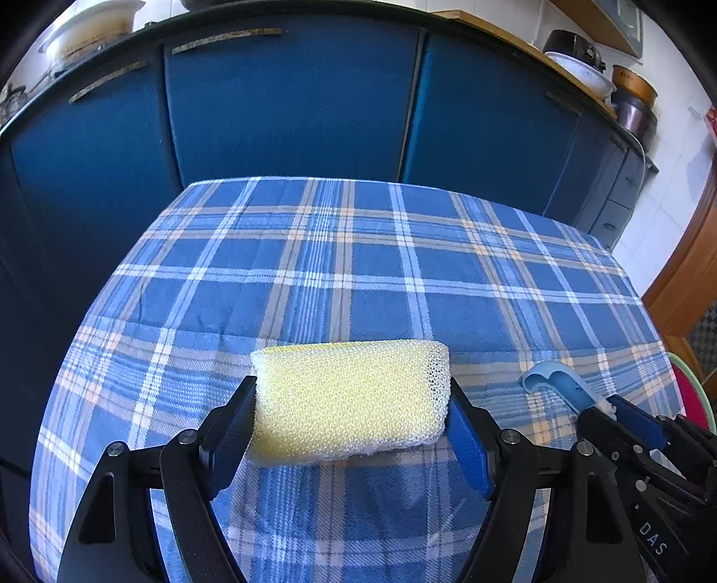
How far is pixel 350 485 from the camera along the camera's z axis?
0.101 m

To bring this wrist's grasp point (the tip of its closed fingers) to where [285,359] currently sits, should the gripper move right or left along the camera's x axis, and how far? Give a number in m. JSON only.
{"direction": "left", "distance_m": 0.027}

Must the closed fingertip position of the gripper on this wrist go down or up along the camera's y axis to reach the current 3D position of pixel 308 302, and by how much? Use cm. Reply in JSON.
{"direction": "up", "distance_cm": 3.7}

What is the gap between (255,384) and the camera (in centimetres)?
10.4

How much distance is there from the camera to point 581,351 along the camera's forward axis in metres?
0.151

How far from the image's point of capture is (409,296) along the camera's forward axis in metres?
0.174

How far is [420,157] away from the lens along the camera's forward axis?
1.420 ft

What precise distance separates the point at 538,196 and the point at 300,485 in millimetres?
775

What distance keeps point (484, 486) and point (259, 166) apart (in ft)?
1.502

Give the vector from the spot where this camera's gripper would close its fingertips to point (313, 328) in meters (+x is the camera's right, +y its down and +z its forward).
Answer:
(-0.021, -0.023, 0.023)

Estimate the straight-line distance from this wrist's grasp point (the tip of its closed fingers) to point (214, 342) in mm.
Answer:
79

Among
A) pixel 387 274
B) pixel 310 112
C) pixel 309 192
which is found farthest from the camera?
pixel 310 112

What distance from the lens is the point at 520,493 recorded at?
4.7 centimetres

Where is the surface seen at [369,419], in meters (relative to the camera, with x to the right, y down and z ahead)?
(0.006, 0.042, 0.097)

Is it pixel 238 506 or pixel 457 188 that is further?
pixel 457 188

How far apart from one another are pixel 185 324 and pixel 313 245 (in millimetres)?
106

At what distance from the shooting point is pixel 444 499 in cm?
9.6

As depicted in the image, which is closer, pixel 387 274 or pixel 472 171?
pixel 387 274

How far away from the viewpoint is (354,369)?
109 mm

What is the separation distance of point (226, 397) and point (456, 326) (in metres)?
0.136

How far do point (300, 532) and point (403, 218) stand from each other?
0.238 meters

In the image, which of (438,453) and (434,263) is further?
(434,263)

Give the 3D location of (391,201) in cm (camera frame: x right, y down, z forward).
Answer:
(3.8, -10.1, 25.3)

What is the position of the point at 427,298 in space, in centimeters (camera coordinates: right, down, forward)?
(4.9, -0.5, 17.4)

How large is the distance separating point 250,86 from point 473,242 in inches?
14.09

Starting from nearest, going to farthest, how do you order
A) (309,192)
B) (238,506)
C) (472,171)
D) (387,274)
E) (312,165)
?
(238,506) → (387,274) → (309,192) → (312,165) → (472,171)

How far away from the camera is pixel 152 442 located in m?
0.100
